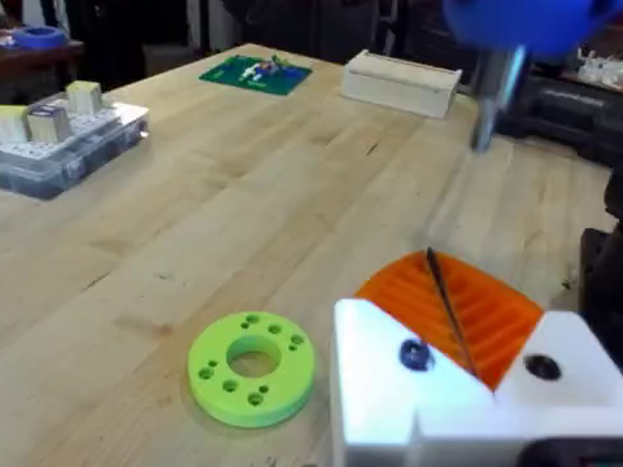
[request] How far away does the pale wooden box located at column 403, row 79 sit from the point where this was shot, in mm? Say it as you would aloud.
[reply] eight hundred forty-nine millimetres
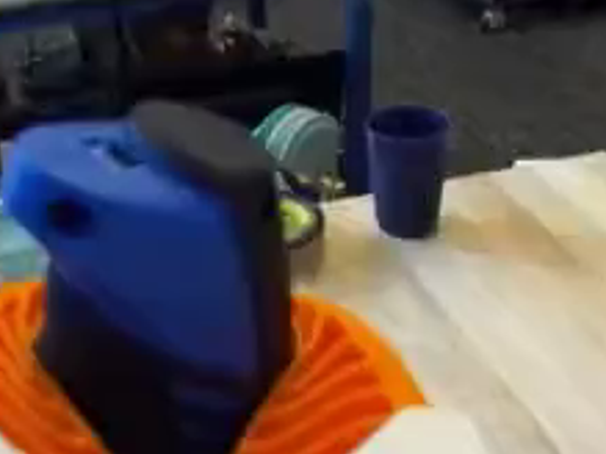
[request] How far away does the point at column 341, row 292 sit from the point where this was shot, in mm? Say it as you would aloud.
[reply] eight hundred ninety-two millimetres
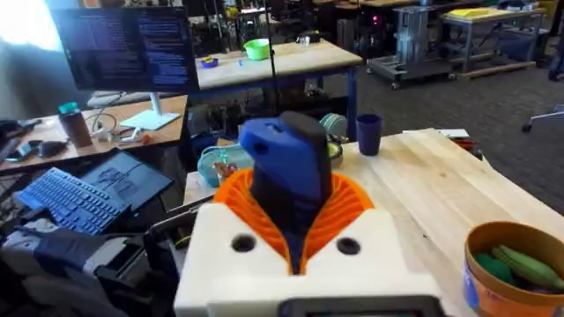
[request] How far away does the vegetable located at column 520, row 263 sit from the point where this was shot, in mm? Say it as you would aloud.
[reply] five hundred three millimetres
